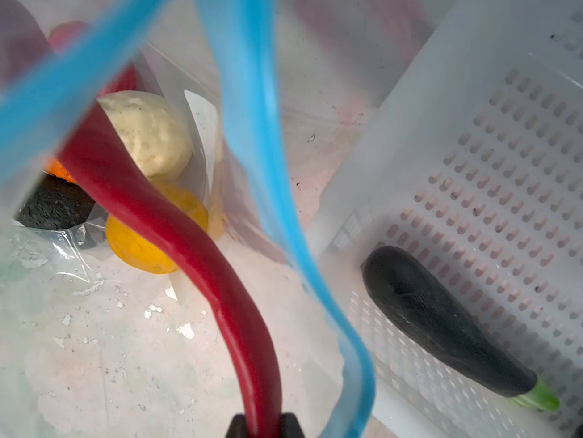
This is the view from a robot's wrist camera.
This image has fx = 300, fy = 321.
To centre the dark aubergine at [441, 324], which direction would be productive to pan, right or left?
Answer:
right
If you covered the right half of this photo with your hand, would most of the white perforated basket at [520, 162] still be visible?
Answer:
no
